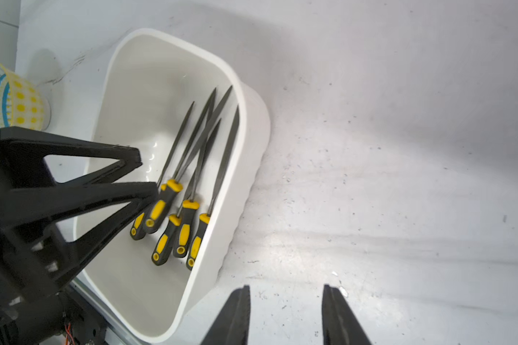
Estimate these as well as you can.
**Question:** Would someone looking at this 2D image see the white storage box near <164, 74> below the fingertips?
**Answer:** No.

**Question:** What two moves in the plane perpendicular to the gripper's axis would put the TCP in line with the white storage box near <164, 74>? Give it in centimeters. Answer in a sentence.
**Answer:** In the gripper's own frame, pointing the fingers straight at the white storage box near <164, 74> calls for a shift of 13.5 centimeters left and 5.0 centimeters up.

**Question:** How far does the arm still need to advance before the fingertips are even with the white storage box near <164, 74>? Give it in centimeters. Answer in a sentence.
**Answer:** Measured along the approach axis, the fingertips are short of the white storage box near <164, 74> by 21.3 centimeters.

